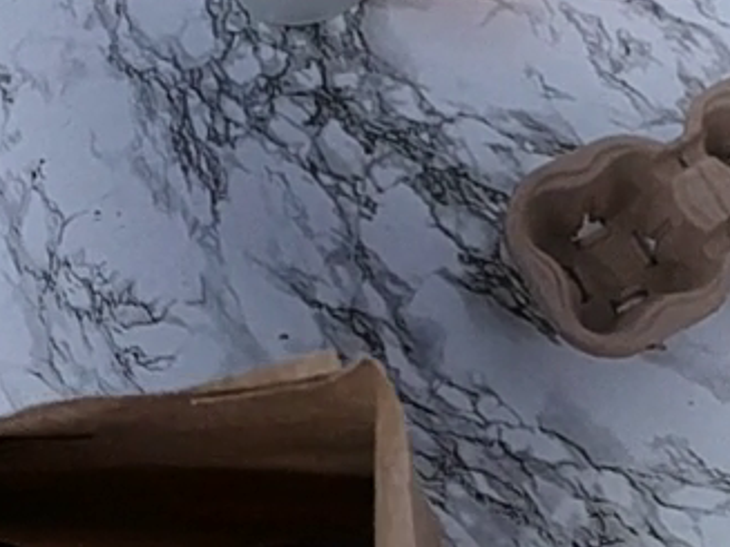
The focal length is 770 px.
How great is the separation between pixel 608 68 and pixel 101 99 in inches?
12.85

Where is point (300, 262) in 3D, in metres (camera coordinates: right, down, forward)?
(-0.036, -0.006, 0.425)

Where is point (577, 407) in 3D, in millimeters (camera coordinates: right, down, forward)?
(108, 69, 379)

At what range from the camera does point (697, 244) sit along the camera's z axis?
0.362 metres

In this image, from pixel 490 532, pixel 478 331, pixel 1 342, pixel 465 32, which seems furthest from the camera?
pixel 465 32

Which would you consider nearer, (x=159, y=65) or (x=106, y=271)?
(x=106, y=271)

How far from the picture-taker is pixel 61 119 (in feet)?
1.583

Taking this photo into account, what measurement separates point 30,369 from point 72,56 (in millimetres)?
221

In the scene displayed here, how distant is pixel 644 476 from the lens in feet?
1.187

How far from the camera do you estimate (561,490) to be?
14.40 inches

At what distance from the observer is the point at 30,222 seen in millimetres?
458

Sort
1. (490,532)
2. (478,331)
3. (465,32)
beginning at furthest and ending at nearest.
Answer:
(465,32) → (478,331) → (490,532)

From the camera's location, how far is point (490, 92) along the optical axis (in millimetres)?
447

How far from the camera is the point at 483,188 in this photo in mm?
426

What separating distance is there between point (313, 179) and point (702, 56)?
0.833 ft

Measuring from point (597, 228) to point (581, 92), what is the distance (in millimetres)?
92

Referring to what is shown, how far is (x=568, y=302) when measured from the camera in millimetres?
352

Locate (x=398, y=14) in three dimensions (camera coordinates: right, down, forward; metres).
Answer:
(0.021, -0.166, 0.475)

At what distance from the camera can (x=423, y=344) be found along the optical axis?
401 millimetres

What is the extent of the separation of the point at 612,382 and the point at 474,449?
79mm

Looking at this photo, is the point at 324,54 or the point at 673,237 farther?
the point at 324,54

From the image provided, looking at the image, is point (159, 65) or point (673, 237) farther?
point (159, 65)

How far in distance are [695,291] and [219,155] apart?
0.921ft
